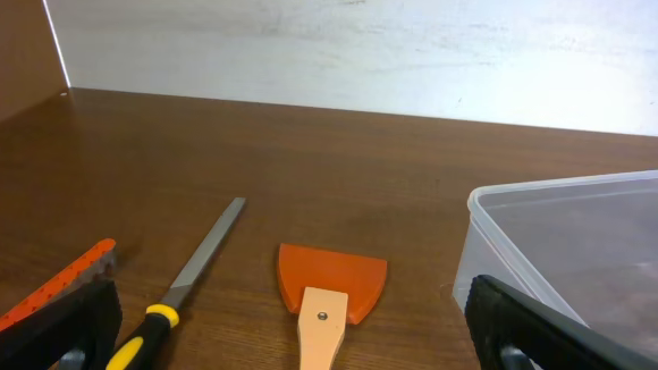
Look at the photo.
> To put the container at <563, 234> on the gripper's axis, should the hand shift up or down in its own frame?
Down.
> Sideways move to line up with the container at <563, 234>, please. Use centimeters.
Right 21.6cm.
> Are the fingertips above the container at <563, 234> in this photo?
No.
